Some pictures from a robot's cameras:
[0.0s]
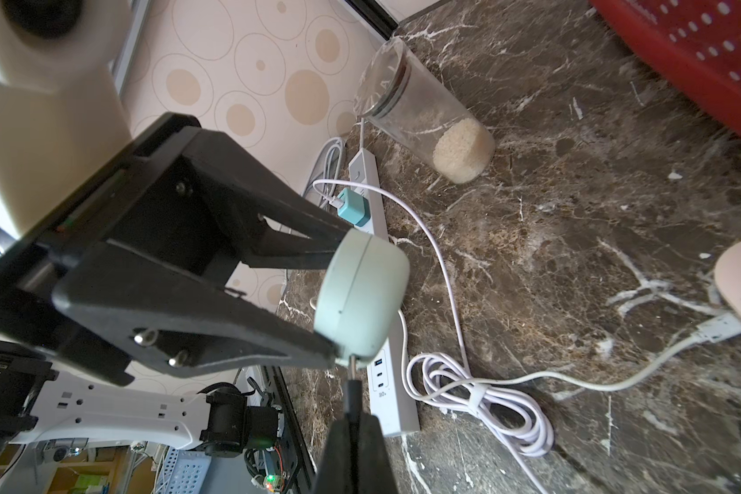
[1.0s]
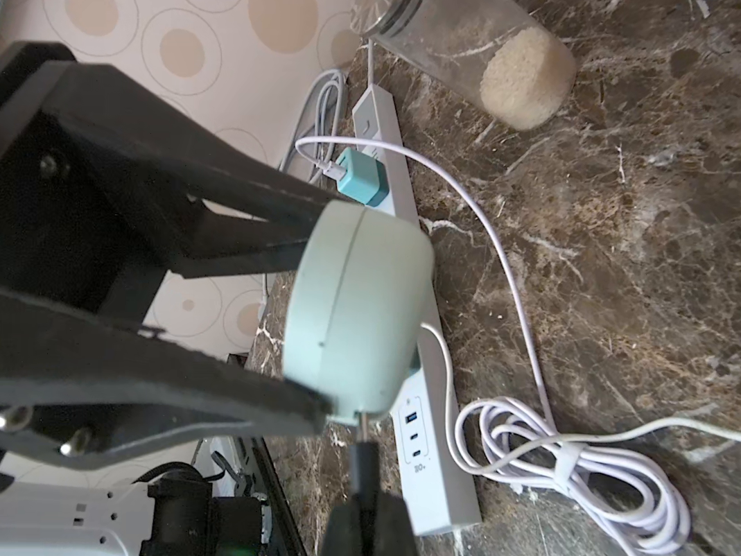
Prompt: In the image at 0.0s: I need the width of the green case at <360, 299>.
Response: 2.5 centimeters

